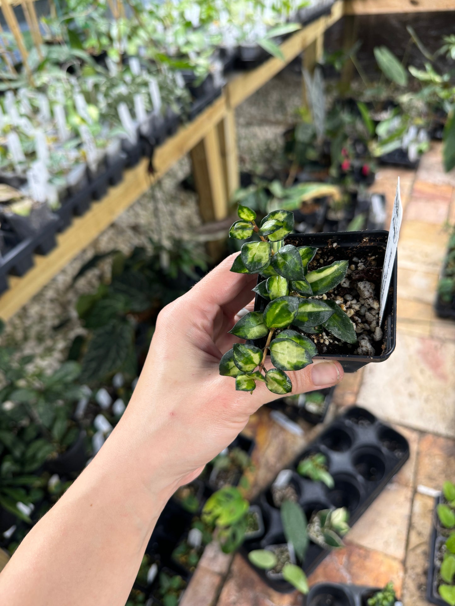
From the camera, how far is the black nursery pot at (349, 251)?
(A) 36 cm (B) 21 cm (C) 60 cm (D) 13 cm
(A)

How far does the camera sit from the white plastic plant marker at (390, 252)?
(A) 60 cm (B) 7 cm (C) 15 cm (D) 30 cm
(D)

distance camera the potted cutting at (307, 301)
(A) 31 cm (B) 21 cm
(A)

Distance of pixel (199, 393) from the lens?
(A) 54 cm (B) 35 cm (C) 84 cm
(B)

